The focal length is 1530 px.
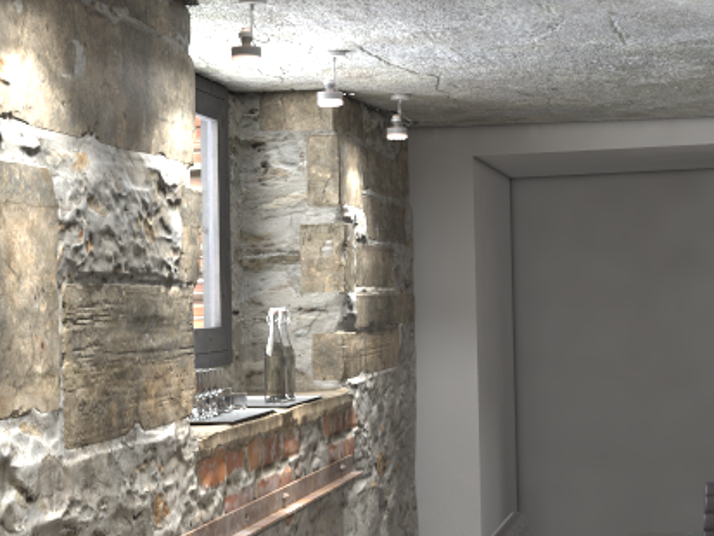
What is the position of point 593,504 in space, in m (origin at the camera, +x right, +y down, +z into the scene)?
(1.24, 1.24, 7.98)

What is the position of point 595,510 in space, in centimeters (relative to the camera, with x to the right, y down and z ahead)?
(125, 127, 798)

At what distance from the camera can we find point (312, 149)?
5504mm

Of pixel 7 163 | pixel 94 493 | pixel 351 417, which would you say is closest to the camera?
pixel 7 163

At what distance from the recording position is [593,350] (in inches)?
315

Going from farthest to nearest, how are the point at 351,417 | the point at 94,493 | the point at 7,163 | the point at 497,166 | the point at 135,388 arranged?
1. the point at 497,166
2. the point at 351,417
3. the point at 135,388
4. the point at 94,493
5. the point at 7,163

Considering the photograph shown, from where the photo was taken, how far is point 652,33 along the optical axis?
4.40m

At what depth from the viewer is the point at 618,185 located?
7973 millimetres

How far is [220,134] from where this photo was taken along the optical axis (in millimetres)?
5335

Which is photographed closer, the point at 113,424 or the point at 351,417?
the point at 113,424

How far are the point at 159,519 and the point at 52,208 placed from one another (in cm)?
87

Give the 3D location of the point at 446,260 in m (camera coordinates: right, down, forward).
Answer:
(0.40, -0.03, 6.79)

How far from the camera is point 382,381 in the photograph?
6.13 m

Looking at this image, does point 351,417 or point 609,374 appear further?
point 609,374

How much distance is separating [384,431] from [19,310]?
3322 mm

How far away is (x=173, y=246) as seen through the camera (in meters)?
3.72

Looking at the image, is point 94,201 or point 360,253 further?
point 360,253

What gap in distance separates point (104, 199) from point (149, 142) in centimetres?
35

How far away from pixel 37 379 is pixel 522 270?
5.31 m

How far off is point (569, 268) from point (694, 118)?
1639mm

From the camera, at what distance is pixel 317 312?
5.52 m

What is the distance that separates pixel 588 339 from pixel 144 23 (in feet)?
15.8

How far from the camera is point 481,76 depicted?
525 cm
